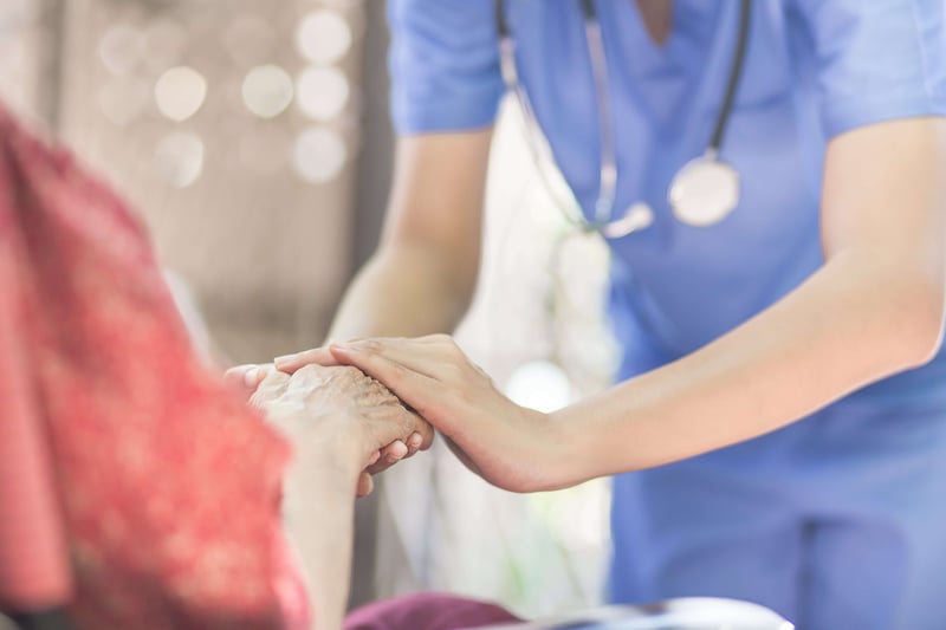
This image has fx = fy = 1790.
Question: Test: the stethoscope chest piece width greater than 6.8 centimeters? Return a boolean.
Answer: False

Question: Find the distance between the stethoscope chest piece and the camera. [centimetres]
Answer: About 109.3 centimeters.

